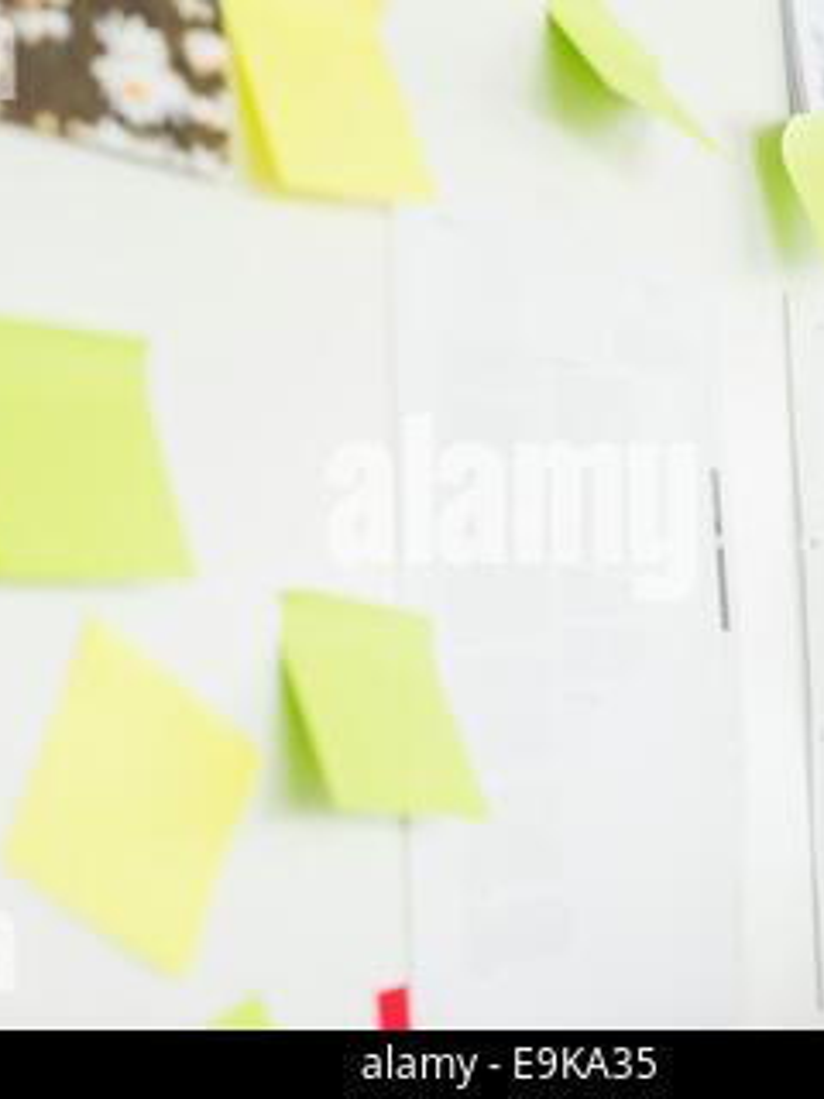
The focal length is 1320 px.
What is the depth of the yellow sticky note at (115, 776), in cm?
39.3
